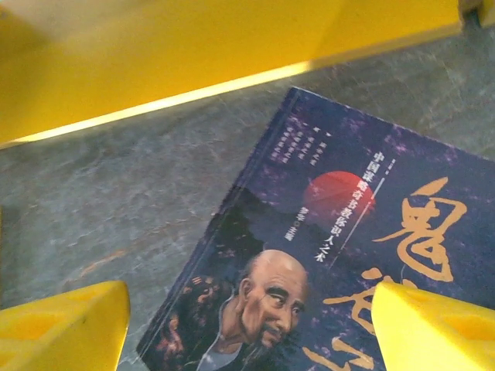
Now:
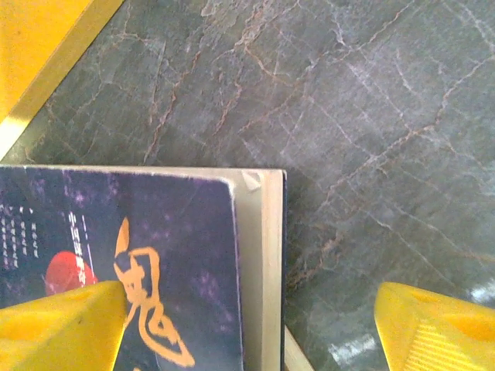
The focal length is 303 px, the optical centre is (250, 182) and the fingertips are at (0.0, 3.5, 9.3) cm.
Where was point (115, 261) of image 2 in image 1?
[408, 197]
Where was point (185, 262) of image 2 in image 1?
out of view
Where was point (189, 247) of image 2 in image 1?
out of view
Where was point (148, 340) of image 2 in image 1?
[404, 254]
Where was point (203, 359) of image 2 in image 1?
[466, 280]
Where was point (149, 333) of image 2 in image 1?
[409, 250]
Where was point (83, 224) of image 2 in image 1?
[390, 164]
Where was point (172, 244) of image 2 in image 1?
[490, 208]
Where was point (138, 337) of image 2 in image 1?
[393, 249]
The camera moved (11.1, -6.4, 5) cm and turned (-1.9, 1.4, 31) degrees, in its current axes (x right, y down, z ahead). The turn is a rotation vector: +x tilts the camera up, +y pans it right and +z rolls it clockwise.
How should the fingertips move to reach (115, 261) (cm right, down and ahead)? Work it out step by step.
In image 1: (408, 197)
Lens distortion: small
Corrected for the turn = (408, 197) rotated by (1.9, -1.4, -31) degrees = (382, 106)
Parallax in x = 382 - 115 = 267 px
Pixels from centre = 382 - 250 = 132 px
Depth = (focal length * move right - pixels from centre * move ahead) / parallax = (303 * 11.1 - 132 * 5) / 267 = (3363.3 - 660) / 267 = 2703.3 / 267 = 10.1 cm
Right of the camera = (x - centre x) * depth / focal length = (115 - 250) * 10.1 / 303 = -4.5 cm
Down from the camera = (y - centre y) * depth / focal length = (261 - 182) * 10.1 / 303 = 2.6 cm
Offset = (right, down, depth) - fingertips = (-4.5, 2.6, 10.1) - (0.0, 3.5, 9.3) = (-4.5, -0.9, 0.8) cm
Would the fingertips close on that exact spot? maybe
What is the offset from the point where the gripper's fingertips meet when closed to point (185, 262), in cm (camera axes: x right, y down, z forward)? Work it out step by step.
In image 1: out of view, so can't triangulate
Depth: about 8.0 cm
Right of the camera = (x - centre x) * depth / focal length = (185 - 250) * 8.0 / 303 = -1.7 cm
Down from the camera = (y - centre y) * depth / focal length = (262 - 182) * 8.0 / 303 = 2.1 cm
Offset = (right, down, depth) - fingertips = (-1.7, 2.1, 8.0) - (0.0, 3.5, 9.3) = (-1.7, -1.4, -1.3) cm
Would the fingertips close on that exact spot? no
